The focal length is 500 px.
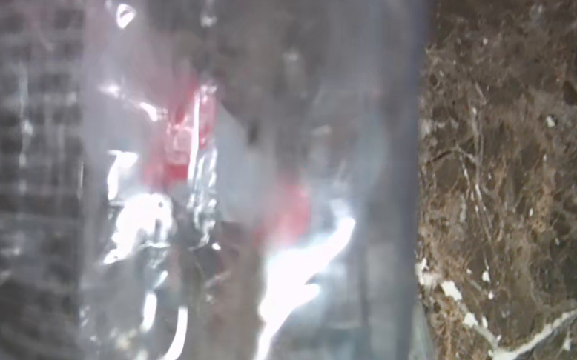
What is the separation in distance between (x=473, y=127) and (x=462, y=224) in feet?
0.187

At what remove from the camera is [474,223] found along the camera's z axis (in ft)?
1.035

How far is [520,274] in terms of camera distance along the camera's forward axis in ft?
1.075

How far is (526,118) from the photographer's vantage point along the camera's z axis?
35.8 cm

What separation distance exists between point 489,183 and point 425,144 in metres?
0.051

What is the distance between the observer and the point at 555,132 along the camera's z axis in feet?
1.214

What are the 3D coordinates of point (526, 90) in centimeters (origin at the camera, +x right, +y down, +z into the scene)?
(14.5, -4.9, 36.4)

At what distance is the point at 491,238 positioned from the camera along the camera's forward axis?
1.050 feet

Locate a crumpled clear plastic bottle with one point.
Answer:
(184,215)

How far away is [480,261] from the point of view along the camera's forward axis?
0.312 metres

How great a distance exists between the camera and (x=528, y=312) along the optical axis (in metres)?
0.325

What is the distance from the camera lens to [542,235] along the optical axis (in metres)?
0.344

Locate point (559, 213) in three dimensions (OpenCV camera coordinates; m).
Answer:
(0.166, 0.024, 0.357)
